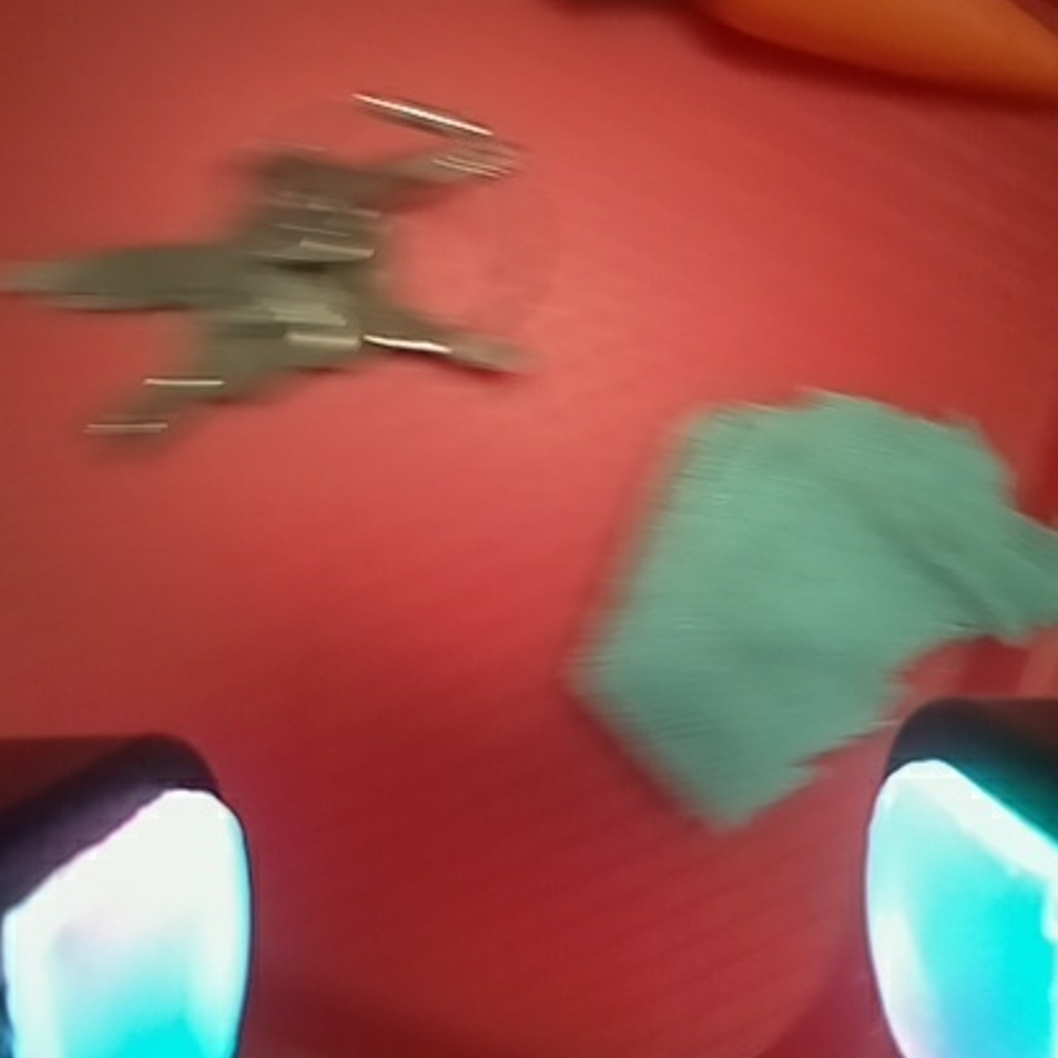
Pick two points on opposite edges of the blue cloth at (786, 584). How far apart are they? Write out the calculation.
Physical size ≈ 11.6 cm
Edge pixels: (586, 694), (1003, 466)
Size in the image = √((1003 − 586)² + (694 − 466)²) = 475 px
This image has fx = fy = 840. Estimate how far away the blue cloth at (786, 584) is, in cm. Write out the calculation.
Distance = focal length × physical size / size in the image = 840 × 11.6 / 475 = 20.5 cm
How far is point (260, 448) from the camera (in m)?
0.183
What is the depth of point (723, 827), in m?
0.199
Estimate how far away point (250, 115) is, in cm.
17.8
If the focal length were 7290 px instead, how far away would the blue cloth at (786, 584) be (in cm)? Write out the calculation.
Distance = focal length × physical size / size in the image = 7290 × 11.6 / 475 = 178.0 cm
